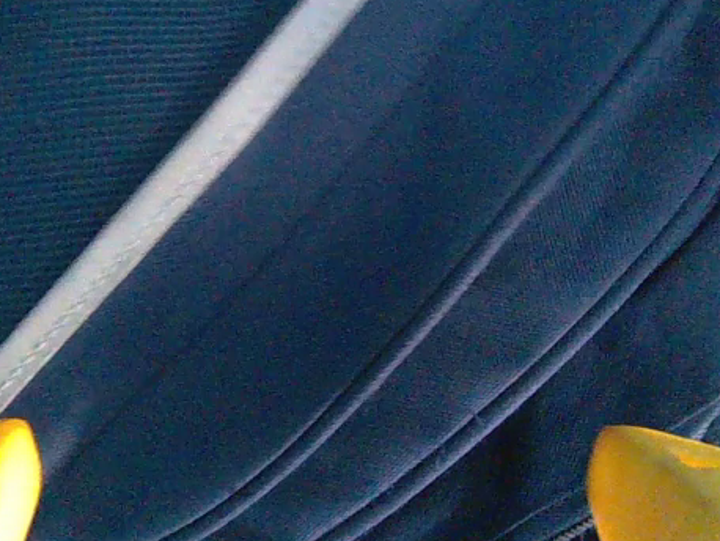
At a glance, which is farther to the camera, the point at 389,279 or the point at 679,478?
the point at 389,279

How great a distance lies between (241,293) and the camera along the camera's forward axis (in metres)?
0.119

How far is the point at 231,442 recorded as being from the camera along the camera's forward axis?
12.0 cm

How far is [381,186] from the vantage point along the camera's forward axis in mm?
122

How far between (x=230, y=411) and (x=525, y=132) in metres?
0.081

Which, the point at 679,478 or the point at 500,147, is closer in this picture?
the point at 679,478

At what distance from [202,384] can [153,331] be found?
1.4 cm

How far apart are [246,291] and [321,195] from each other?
0.024 meters

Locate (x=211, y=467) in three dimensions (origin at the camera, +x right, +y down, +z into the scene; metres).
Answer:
(-0.029, 0.038, 0.120)

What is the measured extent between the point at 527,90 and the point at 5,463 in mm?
112

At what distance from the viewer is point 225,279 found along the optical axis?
0.118 meters

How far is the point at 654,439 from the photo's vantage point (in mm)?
88

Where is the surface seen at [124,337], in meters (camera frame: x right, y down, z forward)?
(-0.046, 0.013, 0.116)

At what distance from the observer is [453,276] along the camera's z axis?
0.123 metres

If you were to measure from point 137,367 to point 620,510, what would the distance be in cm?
8.5

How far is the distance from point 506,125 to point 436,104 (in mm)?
15

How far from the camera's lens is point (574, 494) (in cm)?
15.2

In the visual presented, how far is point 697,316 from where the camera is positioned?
0.154 meters

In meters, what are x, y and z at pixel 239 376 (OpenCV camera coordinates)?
(-0.024, 0.021, 0.120)

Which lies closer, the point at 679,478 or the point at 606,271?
the point at 679,478

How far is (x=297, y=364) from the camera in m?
0.121
